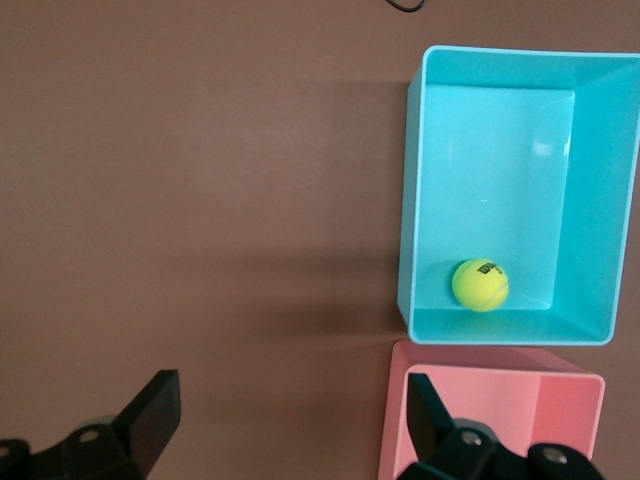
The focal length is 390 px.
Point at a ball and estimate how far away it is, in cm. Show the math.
Position in the image: (481, 282)
Edge pixels: (452, 285), (508, 285)
Apparent size = 508 - 452 = 56 px
Actual size ≈ 6.7 cm
Depth = focal length * actual size / apparent size = 390 * 6.7 / 56 = 46.7 cm
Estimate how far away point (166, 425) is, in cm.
13.8
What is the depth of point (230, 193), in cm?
50.5
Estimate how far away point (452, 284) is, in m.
0.515
